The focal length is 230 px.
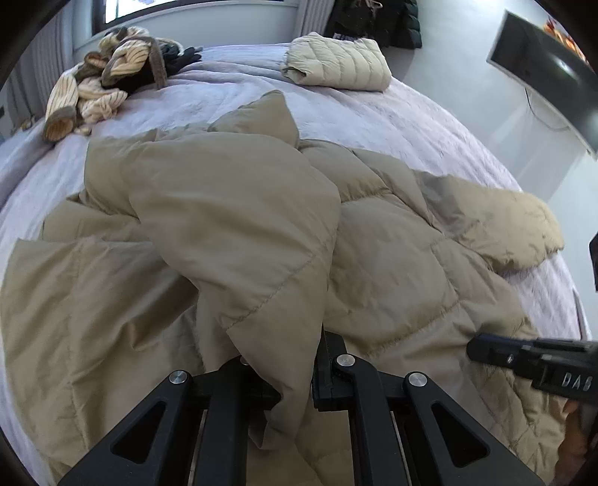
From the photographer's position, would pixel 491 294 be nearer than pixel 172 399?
No

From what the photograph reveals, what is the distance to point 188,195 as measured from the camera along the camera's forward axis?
8.1cm

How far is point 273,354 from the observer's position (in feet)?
0.214

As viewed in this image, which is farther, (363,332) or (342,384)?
(363,332)

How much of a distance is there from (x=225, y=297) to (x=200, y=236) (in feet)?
0.084

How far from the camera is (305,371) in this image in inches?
2.73

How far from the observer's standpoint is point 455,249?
0.178 meters

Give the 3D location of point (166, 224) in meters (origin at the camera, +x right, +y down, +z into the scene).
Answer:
(-0.052, -0.012, 0.079)

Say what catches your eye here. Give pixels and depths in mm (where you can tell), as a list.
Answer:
- folded cream quilted jacket (336,62): 380 mm
- large tan puffer jacket (392,262): 171 mm
- sleeve (232,224): 82 mm
- lilac bed (374,120): 369 mm
- wall screen (553,75)

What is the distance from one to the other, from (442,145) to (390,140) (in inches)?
5.27

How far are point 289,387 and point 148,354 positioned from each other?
8.1cm

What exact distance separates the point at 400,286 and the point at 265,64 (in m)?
0.661

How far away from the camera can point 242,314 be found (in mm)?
67

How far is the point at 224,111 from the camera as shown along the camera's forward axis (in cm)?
31.6

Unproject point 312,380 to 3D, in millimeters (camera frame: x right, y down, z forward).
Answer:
(5, 43, 71)

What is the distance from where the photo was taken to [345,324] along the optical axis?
143 mm

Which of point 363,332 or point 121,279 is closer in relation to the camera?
point 121,279

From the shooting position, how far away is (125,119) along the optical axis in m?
0.303
